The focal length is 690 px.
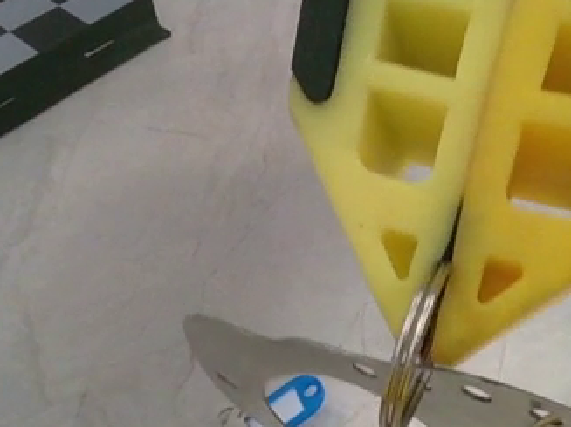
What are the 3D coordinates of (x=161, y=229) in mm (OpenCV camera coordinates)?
(-70, 9, 394)

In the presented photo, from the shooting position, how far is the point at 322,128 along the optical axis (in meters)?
0.088

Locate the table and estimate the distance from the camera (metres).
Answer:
[28, 255], 0.393 metres

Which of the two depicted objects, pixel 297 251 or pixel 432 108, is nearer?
pixel 432 108

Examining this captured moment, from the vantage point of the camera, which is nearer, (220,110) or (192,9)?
(220,110)

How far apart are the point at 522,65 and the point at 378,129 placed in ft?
0.066

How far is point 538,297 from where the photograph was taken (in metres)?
0.081

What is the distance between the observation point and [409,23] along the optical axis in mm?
85

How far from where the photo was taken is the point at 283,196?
400mm

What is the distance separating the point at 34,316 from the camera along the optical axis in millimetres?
363

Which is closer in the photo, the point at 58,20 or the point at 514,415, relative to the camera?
the point at 514,415

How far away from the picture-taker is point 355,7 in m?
0.085

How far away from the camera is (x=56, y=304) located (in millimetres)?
367

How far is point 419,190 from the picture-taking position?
0.084m

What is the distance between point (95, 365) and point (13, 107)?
20.8cm

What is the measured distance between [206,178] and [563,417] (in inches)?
13.45

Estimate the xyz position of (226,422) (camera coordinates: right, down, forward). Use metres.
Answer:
(-0.027, 0.095, 0.309)

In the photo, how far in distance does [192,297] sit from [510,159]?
0.292 m
